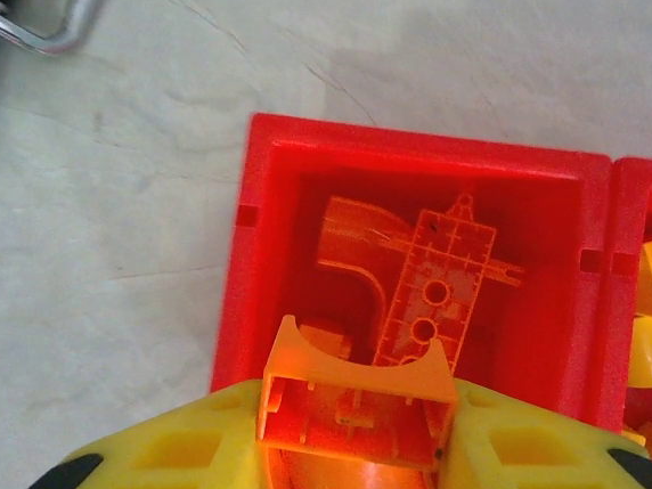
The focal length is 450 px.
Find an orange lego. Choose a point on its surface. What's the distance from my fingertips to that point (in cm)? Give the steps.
Where the fingertips would meet: pixel (351, 405), depth: about 9.3 cm
Orange lego: pixel (327, 405), depth: about 7.7 cm
Ahead = object depth - fingertip depth = 7.7 - 9.3 = -1.6 cm
Right of the fingertips: about -0.4 cm
Down from the fingertips: about -0.6 cm
Total distance = sqrt(ahead^2 + right^2 + down^2) = sqrt((-1.6)^2 + (-0.4)^2 + (-0.6)^2) = 1.8 cm
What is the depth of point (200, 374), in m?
0.226
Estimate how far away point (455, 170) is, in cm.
15.1
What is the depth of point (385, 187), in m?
0.189
